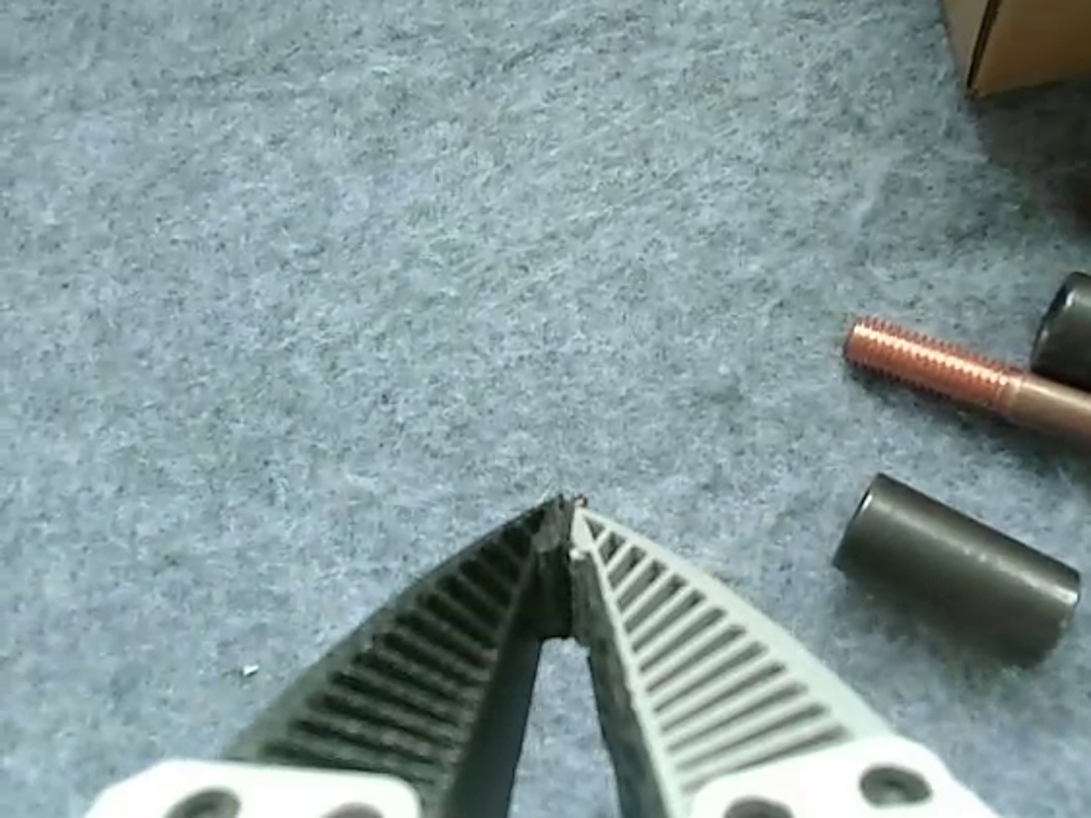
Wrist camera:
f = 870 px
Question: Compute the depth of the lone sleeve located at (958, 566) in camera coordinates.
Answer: 137 millimetres.

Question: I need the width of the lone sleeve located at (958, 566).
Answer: 15 millimetres.

